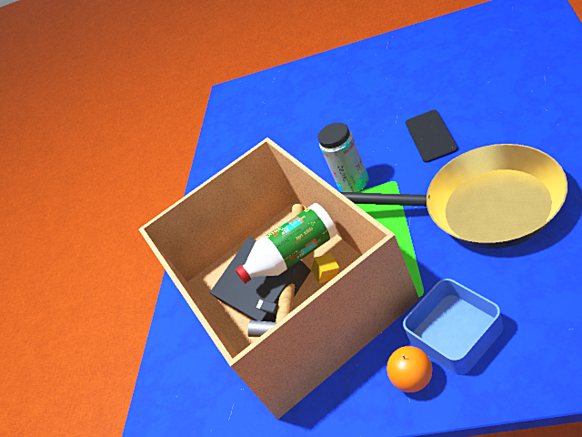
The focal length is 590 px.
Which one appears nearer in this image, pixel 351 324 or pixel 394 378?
pixel 394 378

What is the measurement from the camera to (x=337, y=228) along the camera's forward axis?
1.108 m

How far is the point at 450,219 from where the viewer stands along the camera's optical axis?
105.7cm

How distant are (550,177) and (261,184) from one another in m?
0.548

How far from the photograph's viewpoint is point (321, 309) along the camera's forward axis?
85.4cm

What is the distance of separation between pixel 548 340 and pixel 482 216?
0.271 metres

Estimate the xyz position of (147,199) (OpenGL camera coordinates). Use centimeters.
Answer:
(-62.1, 8.1, -259.6)

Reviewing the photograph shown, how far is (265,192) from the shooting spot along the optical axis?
1.206 metres

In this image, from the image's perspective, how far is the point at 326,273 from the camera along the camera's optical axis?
1.039 m

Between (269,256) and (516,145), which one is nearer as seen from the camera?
(269,256)

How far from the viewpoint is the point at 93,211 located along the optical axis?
2692 mm

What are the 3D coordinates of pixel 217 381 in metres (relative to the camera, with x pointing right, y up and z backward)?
(-0.125, -0.280, -1.015)

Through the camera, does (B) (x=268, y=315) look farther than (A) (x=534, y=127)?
No

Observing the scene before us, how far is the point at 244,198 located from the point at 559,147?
2.022 ft

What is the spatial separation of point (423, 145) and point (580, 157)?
1.011ft

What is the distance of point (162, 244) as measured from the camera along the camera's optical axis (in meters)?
1.138

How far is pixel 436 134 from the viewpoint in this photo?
4.016ft

